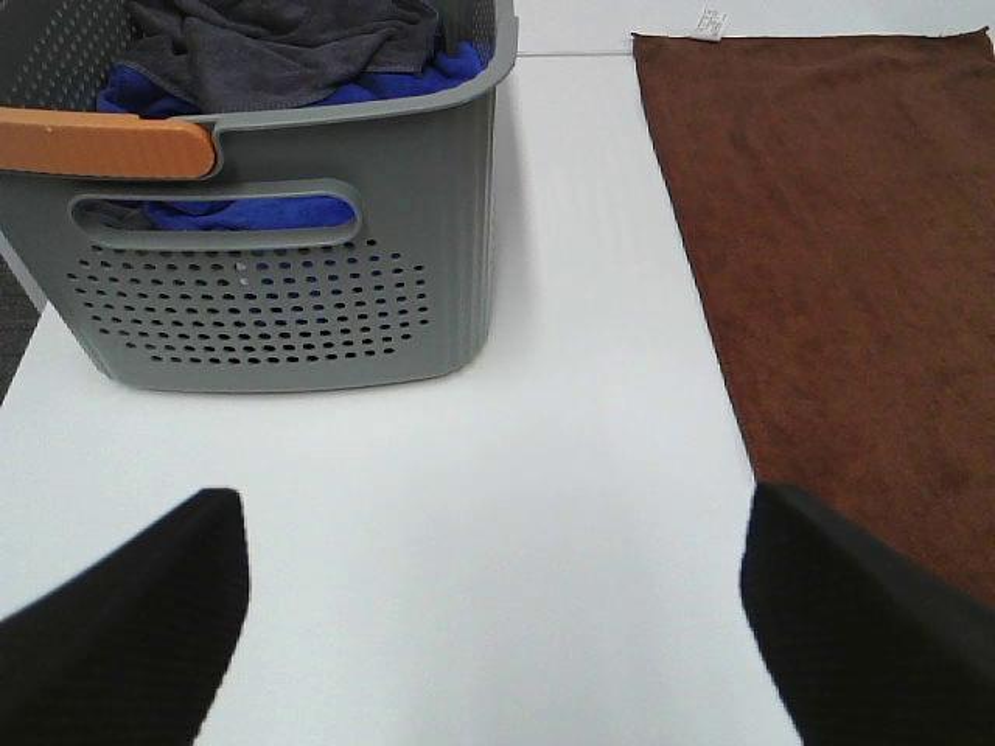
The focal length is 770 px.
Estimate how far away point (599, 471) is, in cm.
41.5
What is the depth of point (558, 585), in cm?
37.4
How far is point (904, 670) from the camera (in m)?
0.080
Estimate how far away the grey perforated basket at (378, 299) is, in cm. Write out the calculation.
Physical span ~ 23.1 cm
Opposite edges: (73, 331), (489, 167)
Span in the image = sqrt((489 - 73)**2 + (331 - 167)**2) = 447 px
Depth = focal length * physical span / span in the image = 770 * 23.1 / 447 = 39.8 cm
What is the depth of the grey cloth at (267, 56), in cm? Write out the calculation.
Physical span ~ 20.7 cm
Opposite edges: (122, 56), (431, 56)
Span in the image = 431 - 122 = 309 px
Depth = focal length * physical span / span in the image = 770 * 20.7 / 309 = 51.6 cm
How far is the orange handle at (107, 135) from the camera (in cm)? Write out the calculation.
Physical span ~ 2.4 cm
Opposite edges: (105, 175), (109, 113)
Span in the image = sqrt((109 - 105)**2 + (175 - 113)**2) = 62 px
Depth = focal length * physical span / span in the image = 770 * 2.4 / 62 = 29.8 cm
